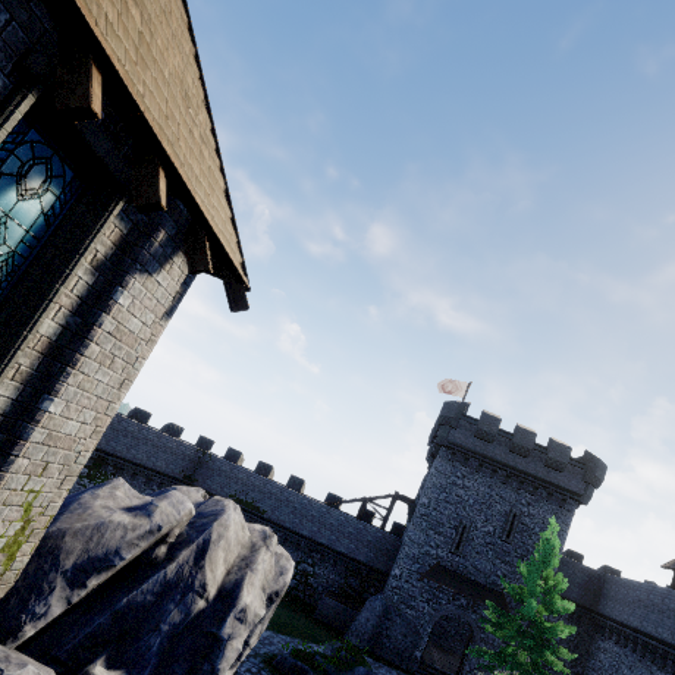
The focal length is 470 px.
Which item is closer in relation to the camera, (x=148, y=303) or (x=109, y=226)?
(x=109, y=226)

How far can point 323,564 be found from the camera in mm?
33071

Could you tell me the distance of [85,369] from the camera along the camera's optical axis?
6.03 m

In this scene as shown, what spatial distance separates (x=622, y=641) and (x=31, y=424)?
107 feet

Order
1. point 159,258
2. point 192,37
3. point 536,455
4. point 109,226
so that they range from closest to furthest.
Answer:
point 109,226
point 159,258
point 192,37
point 536,455

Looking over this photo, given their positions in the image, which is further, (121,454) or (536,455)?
(121,454)

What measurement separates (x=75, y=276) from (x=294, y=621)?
27001 mm

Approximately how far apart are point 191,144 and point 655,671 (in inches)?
1195

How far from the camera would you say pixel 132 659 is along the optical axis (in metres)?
6.98

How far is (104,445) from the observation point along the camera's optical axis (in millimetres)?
33230

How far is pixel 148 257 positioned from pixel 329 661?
18912mm

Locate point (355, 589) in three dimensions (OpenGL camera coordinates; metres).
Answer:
(1.40, -18.22, -32.15)

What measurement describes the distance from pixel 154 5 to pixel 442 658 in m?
36.9

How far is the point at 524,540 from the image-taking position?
28.8 metres

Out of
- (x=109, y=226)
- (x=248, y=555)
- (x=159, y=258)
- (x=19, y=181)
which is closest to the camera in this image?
(x=19, y=181)

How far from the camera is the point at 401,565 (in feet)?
95.9

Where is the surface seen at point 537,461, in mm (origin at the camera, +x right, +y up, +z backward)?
(13806, -8575, -30211)

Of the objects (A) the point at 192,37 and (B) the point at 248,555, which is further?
(B) the point at 248,555

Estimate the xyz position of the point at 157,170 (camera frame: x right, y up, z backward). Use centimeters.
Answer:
(-193, 179, -564)

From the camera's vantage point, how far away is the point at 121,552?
7.29m

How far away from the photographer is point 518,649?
2002 centimetres

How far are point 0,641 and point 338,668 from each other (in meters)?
16.1

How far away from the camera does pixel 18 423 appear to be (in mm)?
5620
